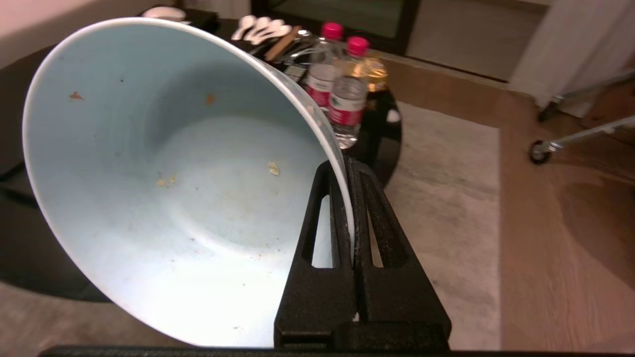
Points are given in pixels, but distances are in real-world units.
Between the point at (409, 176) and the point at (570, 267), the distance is 24 inches.
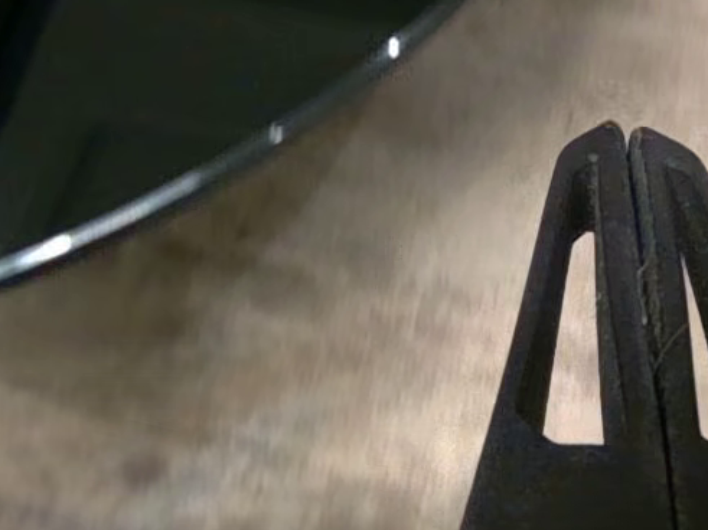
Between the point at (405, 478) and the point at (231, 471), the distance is 5 inches.
